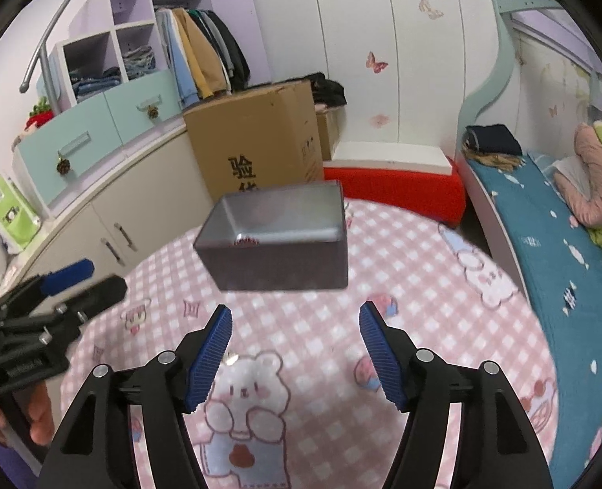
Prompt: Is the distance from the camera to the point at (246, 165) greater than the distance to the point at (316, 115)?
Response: no

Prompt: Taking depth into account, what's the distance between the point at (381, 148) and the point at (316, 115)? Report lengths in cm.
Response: 44.4 cm

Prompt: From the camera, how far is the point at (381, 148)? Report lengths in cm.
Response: 126.5 cm

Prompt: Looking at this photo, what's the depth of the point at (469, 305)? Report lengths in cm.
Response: 19.4 cm

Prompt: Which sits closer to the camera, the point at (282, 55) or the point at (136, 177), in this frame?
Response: the point at (136, 177)

